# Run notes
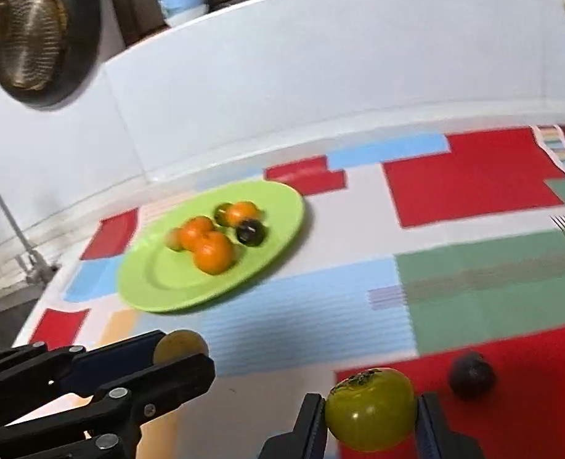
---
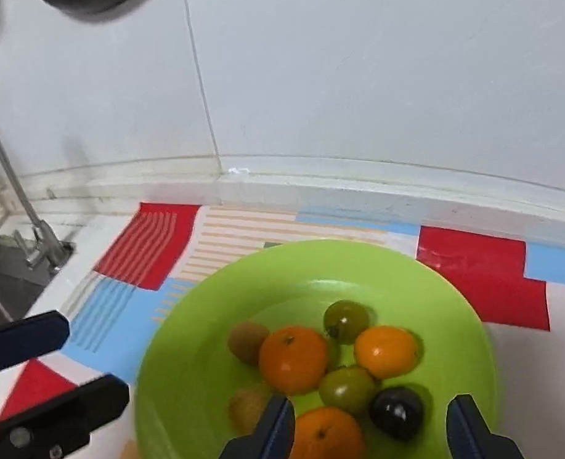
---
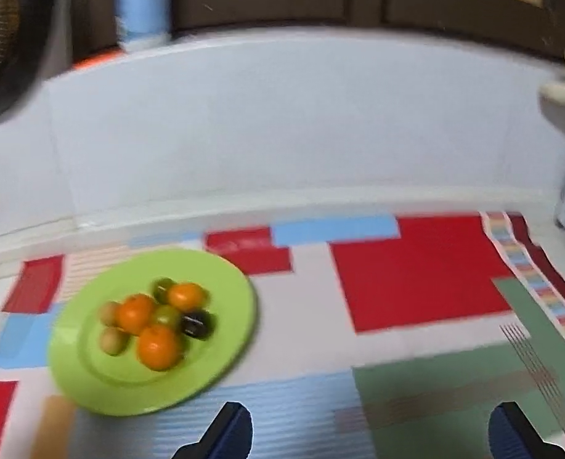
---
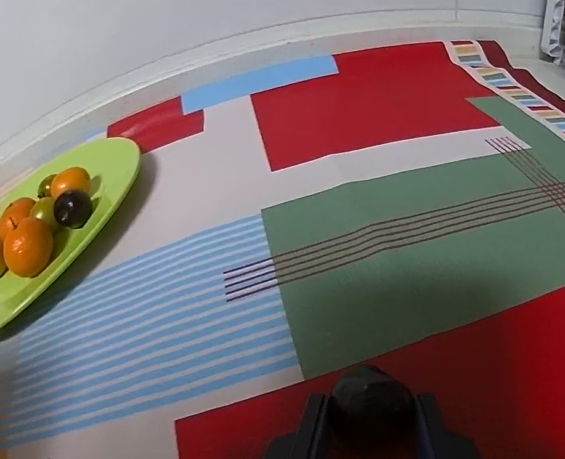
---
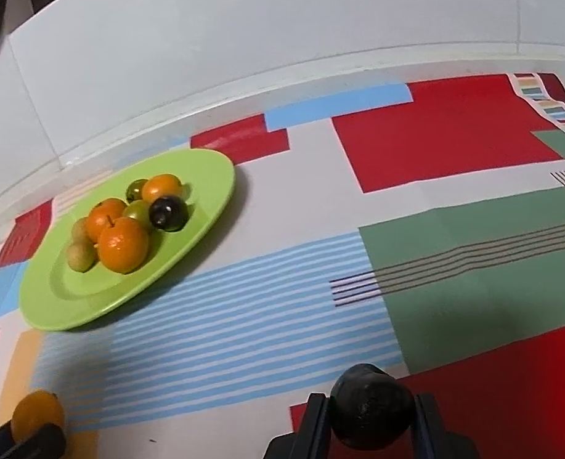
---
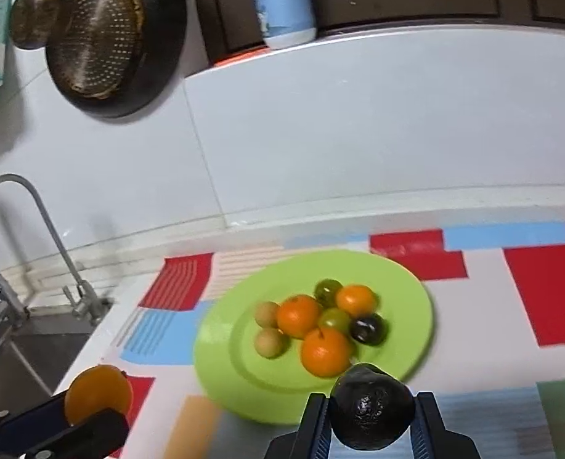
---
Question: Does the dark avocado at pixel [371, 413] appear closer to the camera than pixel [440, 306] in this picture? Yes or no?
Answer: yes

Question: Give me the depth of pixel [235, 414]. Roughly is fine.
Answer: 279 millimetres

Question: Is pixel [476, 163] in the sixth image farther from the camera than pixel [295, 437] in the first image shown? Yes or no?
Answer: yes

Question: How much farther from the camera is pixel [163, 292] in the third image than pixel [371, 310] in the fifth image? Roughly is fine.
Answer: 183 millimetres

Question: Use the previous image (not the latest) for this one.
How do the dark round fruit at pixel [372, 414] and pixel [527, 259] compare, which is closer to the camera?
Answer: the dark round fruit at pixel [372, 414]

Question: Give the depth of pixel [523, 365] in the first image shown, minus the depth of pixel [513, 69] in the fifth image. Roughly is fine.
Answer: -183 millimetres

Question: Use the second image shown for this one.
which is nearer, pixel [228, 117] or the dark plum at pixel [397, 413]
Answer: the dark plum at pixel [397, 413]

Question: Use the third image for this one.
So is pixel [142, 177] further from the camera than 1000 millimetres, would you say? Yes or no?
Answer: no

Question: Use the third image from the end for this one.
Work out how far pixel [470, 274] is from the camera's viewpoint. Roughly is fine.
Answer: 151 millimetres

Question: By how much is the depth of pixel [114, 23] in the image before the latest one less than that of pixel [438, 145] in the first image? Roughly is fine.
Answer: 103 millimetres

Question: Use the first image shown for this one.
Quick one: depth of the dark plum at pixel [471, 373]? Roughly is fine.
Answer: 174 millimetres

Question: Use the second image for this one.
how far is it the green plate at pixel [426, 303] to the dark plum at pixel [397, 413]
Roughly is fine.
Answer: 86 millimetres

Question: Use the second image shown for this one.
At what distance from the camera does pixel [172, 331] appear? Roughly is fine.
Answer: 247 millimetres

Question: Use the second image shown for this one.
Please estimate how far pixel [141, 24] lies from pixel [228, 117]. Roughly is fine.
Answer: 126 millimetres

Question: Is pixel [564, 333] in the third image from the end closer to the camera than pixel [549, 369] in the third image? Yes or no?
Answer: yes

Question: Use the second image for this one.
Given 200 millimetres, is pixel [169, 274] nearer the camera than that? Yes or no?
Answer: no

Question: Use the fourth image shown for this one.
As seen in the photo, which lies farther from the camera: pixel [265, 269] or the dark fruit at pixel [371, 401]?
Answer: pixel [265, 269]

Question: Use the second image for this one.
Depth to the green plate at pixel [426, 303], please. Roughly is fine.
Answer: 226 millimetres

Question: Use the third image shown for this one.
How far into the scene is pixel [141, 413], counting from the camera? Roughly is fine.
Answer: 271 millimetres

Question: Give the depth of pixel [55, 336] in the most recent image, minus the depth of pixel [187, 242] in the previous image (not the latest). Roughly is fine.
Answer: 282 millimetres

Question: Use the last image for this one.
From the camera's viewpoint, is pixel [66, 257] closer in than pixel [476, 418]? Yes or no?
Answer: no

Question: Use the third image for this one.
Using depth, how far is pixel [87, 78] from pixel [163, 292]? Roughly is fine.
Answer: 266 millimetres

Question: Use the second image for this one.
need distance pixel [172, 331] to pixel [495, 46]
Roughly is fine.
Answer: 286 millimetres

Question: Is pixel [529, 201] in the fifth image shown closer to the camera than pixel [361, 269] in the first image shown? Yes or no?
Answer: yes

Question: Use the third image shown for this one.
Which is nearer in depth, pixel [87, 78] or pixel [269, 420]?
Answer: pixel [269, 420]

